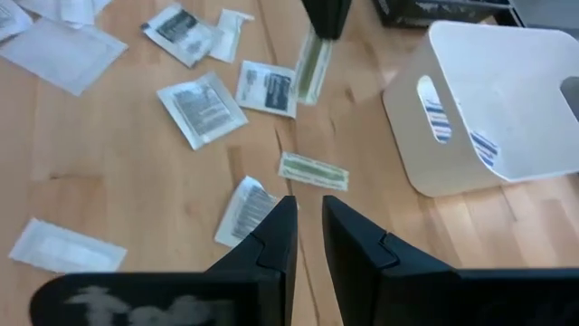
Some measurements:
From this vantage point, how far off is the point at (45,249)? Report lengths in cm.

The point at (45,249) sits about 18.1 cm away.

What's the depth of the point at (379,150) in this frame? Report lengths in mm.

Approximately 279 mm.

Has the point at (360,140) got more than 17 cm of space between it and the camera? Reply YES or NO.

YES

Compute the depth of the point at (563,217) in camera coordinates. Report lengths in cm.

31.4 cm or so.

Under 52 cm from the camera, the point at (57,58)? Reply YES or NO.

YES

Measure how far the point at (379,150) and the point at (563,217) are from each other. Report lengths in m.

Looks like 0.224 m.

